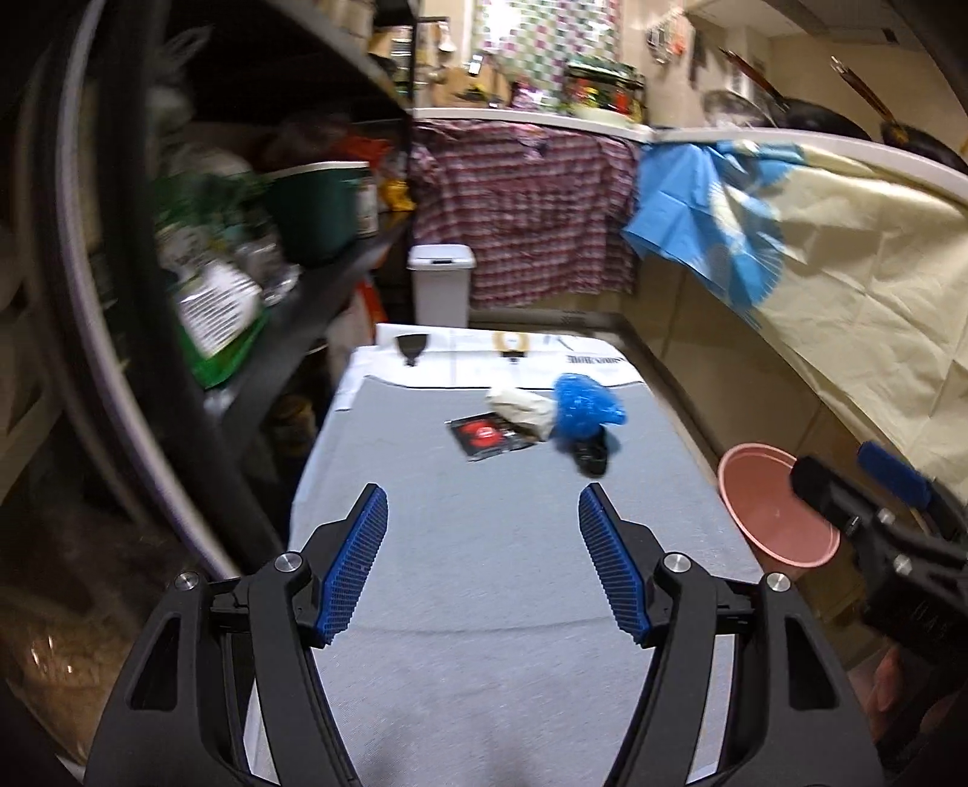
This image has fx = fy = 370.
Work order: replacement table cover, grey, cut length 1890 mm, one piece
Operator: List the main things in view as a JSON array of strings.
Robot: ["grey-covered table", "crinkled blue plastic item", "crumpled white item", "flat black packet with a red design", "small black object", "pink tub", "white lidded bin", "plaid cloth", "blue and cream sheet", "dark shelving", "dark green container", "pans", "gripper jaws with blue pads"]
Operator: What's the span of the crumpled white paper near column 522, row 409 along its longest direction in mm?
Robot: 88
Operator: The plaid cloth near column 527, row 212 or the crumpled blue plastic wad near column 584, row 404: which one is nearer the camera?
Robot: crumpled blue plastic wad
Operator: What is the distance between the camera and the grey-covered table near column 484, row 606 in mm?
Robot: 272
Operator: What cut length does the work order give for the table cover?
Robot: 1890 mm
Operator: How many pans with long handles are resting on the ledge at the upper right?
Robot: There are two long-handled pans on the ledge.
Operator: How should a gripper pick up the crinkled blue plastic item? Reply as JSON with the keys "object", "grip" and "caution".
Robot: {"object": "crinkled blue plastic item", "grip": "close the jaws gently around its sides", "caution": "the thin plastic may slip or tear, and a dark item lies right next to it"}
